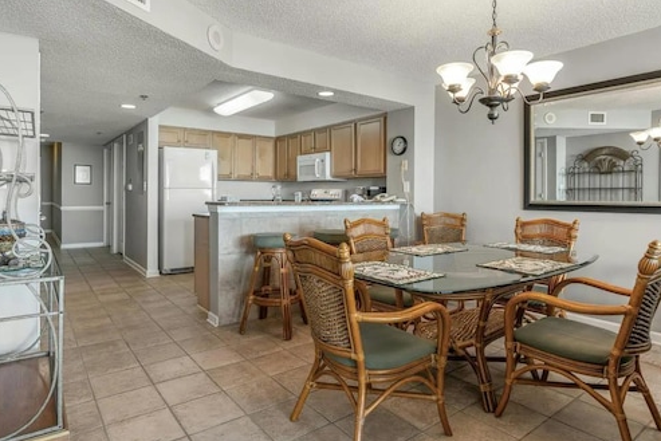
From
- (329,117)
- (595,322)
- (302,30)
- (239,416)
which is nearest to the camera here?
(239,416)

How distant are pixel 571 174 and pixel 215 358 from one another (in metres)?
3.25

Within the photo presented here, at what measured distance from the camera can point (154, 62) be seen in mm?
2825

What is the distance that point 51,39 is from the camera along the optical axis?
7.69ft

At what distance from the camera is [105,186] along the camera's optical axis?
7.59 metres

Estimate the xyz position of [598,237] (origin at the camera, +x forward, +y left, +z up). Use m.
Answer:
(3.40, -2.22, -0.14)

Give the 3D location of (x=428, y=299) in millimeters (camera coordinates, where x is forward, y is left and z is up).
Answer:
(2253, -539, -434)

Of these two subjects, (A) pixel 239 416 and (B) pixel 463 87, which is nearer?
(A) pixel 239 416

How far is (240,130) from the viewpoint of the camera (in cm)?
627

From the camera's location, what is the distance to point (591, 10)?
2.70 meters

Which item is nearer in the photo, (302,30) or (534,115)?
(302,30)

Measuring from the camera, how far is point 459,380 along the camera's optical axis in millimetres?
2451

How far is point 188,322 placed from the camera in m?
3.37

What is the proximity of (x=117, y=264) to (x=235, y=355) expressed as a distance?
413 cm

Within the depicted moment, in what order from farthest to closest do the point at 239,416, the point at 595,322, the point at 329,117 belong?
the point at 329,117, the point at 595,322, the point at 239,416

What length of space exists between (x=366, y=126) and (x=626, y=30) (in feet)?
8.60

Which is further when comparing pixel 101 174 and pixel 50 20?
pixel 101 174

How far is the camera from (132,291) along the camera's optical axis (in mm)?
4365

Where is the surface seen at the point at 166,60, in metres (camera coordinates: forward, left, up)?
(2.80, 1.21, 1.18)

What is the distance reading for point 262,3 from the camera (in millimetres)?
2494

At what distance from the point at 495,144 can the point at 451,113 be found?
0.62 metres

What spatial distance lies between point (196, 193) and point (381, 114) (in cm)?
268

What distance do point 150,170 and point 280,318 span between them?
277cm
